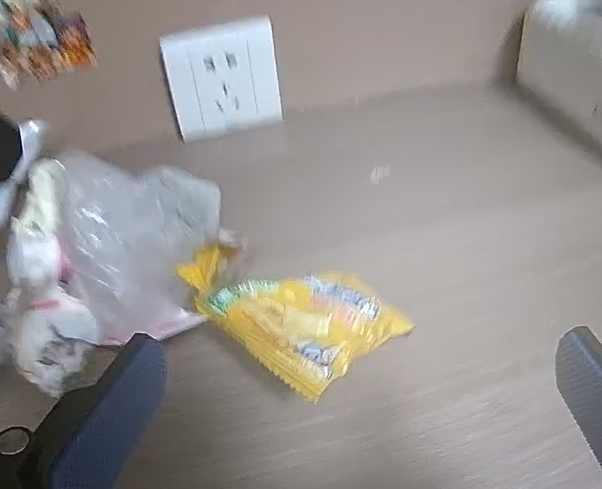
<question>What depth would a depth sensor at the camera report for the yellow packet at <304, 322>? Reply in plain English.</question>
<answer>Its depth is about 21 centimetres.</answer>
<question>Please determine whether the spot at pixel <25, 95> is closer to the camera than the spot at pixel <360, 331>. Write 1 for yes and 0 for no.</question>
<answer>0</answer>
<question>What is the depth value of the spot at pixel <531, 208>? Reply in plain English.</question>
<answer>I'd estimate 28 centimetres.</answer>
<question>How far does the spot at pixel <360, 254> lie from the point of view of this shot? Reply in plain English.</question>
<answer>The spot at pixel <360, 254> sits about 27 centimetres away.</answer>
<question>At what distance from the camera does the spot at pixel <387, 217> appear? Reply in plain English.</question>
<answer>Maybe 29 centimetres.</answer>
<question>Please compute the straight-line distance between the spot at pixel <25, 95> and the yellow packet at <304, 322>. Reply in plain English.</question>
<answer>Straight line: 31 centimetres.</answer>
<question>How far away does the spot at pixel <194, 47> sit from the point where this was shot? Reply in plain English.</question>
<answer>Roughly 34 centimetres.</answer>
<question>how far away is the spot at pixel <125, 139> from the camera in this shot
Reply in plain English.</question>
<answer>Around 39 centimetres.</answer>
